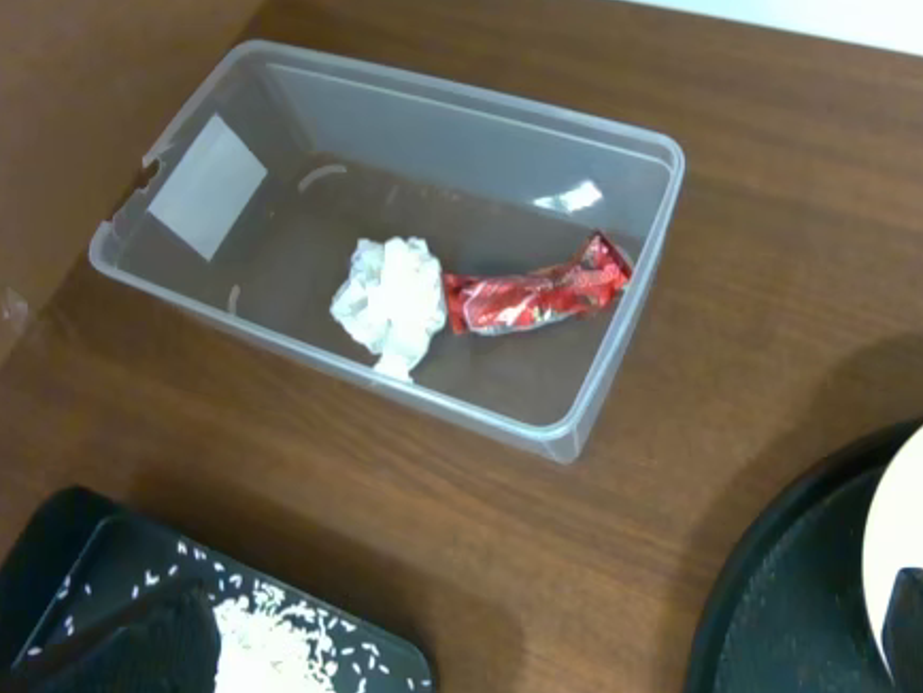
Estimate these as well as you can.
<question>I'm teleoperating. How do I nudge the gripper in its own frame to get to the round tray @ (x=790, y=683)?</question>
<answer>121mm to the right; 231mm down; 175mm forward.</answer>
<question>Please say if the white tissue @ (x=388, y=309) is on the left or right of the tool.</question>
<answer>Left.</answer>
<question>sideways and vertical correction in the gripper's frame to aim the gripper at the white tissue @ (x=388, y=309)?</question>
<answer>106mm to the left; 87mm down.</answer>
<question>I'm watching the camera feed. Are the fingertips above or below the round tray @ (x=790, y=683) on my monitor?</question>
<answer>Above.</answer>
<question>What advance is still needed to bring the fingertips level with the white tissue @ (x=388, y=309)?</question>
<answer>Roughly 334mm.</answer>
